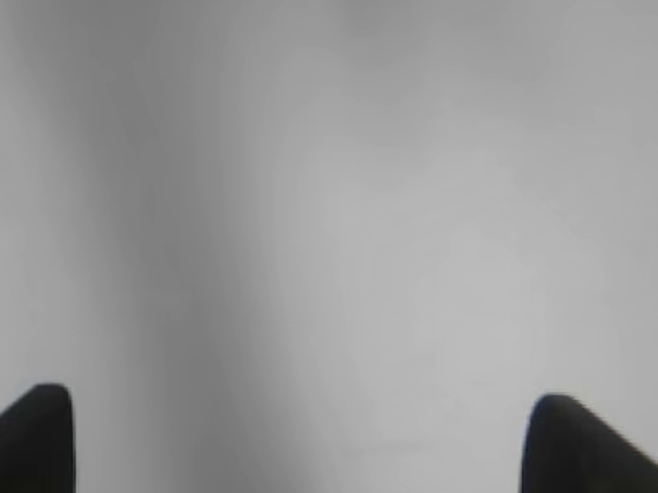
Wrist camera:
Input: So how far away from us is the spot at (x=334, y=346) in this picture? Give it in metres. Just the number.
Output: 0.275
Input: Quick sanity check: the spot at (x=445, y=141) more than 0.1 m out from the camera? True or false?
Output: true
Input: quick q: the spot at (x=325, y=319) under 0.16 m from the cam? True or false?
Output: false
Input: Need depth of the spot at (x=179, y=405) from the camera. Give it in metres. Just the number.
Output: 0.284
